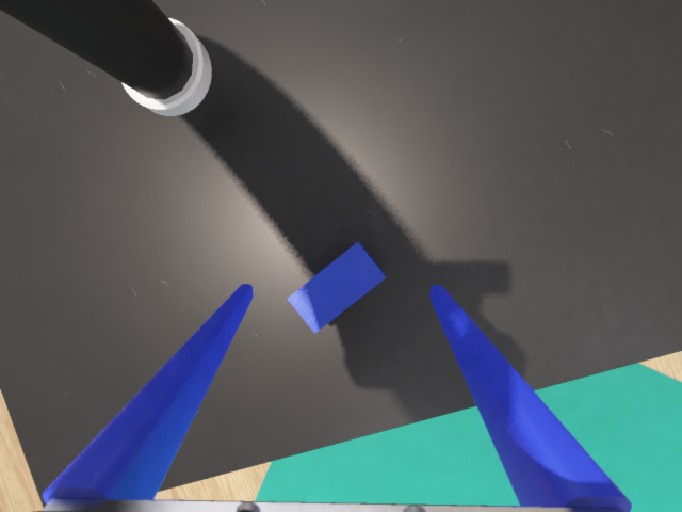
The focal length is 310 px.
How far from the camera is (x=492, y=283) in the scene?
0.309m

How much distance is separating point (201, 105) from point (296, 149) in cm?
11.3

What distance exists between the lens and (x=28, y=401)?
35.8cm

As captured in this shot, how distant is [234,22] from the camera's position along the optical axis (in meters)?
0.316

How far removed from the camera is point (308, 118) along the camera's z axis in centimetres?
31.5

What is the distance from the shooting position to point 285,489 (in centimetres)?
78.6

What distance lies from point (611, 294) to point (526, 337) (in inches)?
3.54

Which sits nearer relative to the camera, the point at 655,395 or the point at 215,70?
the point at 215,70

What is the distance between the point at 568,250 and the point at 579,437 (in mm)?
597

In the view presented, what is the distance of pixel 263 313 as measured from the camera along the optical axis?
0.330 m

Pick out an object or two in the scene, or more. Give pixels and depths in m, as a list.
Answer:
- block (337,287): 0.273 m

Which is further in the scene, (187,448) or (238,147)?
(187,448)

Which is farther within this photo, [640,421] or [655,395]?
[655,395]

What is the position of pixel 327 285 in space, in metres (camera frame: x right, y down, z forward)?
(-0.012, 0.026, 0.274)

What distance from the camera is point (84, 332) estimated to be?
0.348m

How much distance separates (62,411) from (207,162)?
33.5 cm

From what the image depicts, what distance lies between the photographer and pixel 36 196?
13.54 inches

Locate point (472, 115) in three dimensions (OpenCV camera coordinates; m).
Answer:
(0.130, -0.139, 0.303)
